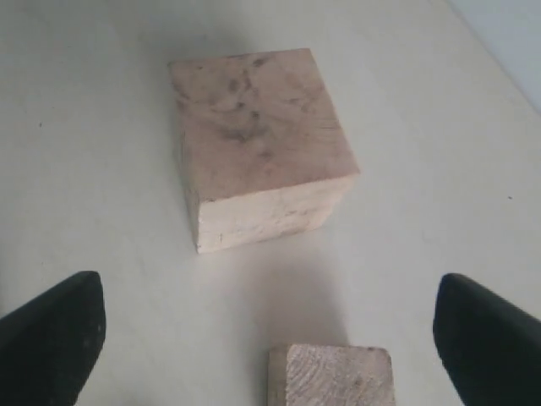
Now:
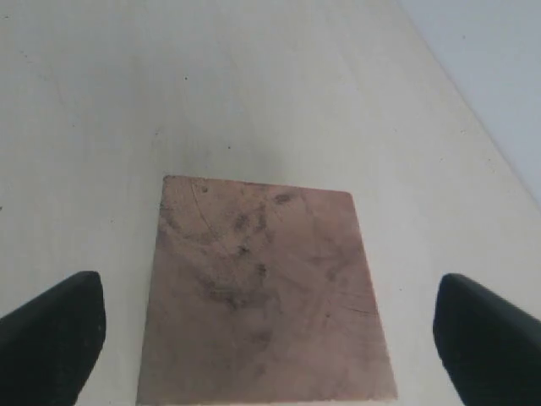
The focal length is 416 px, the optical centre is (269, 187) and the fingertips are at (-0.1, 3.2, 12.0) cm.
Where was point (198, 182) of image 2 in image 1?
[192, 63]
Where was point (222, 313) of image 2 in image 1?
[236, 145]
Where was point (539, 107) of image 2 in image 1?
out of view
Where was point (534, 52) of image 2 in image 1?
out of view
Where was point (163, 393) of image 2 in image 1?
[213, 194]
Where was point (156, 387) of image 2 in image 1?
[207, 192]
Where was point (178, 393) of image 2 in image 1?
[222, 192]
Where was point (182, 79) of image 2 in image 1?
out of view
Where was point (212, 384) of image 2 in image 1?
[241, 184]
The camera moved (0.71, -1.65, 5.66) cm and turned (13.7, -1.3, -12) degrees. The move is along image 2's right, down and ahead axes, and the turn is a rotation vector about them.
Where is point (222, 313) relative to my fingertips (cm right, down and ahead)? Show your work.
Same point in image 1: (236, 145)
Lens distortion: small
Without the rotation = (236, 145) rotated by (-13.7, 1.3, 12) degrees = (244, 239)
Disparity in y = 239 - 313 = -74 px
Pixels from centre = 239 - 187 = 52 px
Depth = (focal length * move down - pixels from centre * move ahead) / disparity = (416 * (-1.65) - 52 * 5.66) / (-74) = (-686.4 - 294.32) / (-74) = -980.72 / (-74) = 13.3 cm
Right of the camera = (x - centre x) * depth / focal length = (222 - 269) * 13.3 / 416 = -1.5 cm
Down from the camera = (y - centre y) * depth / focal length = (313 - 187) * 13.3 / 416 = 4.0 cm
From the fingertips = (right, down, depth) - fingertips = (-1.5, 4.0, 13.3) - (-0.1, 3.2, 12.0) = (-1.4, 0.8, 1.3) cm
Between the fingers? maybe
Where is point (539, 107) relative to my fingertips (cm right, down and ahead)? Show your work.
Same point in image 1: out of view, so can't triangulate
Estimated depth ~ 27.9 cm
Right of the camera ~ 17.9 cm
Down from the camera ~ -5.3 cm
From the fingertips = (right, down, depth) - fingertips = (17.9, -5.3, 27.9) - (-0.1, 3.2, 12.0) = (18.0, -8.5, 15.9) cm
Between the fingers? no
